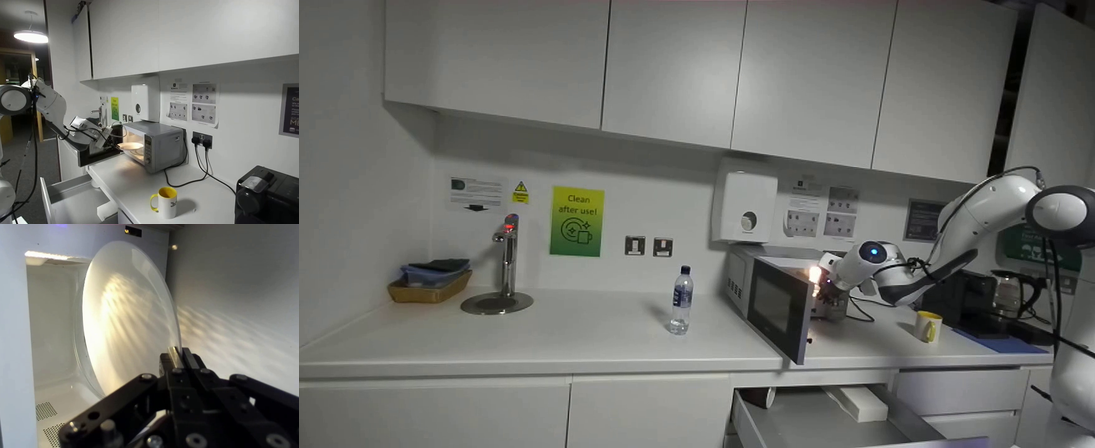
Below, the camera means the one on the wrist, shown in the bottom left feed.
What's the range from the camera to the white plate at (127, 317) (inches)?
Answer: 9.1
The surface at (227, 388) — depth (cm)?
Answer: 10.7
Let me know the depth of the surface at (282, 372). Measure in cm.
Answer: 24.9
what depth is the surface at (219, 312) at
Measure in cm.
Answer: 29.5
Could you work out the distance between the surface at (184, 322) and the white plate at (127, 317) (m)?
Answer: 0.133
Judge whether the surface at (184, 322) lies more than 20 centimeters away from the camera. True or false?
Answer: True
